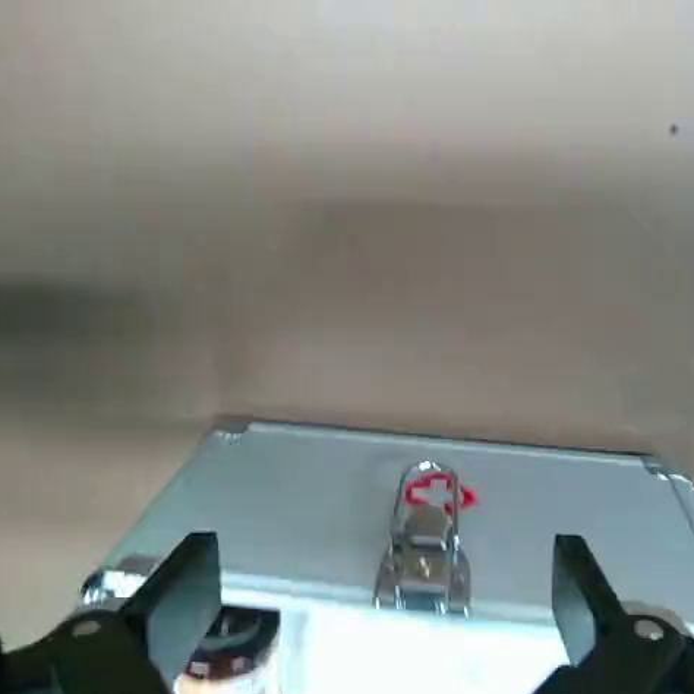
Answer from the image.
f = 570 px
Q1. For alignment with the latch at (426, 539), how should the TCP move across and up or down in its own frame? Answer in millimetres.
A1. right by 10mm and down by 25mm

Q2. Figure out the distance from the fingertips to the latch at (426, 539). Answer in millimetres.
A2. 64mm

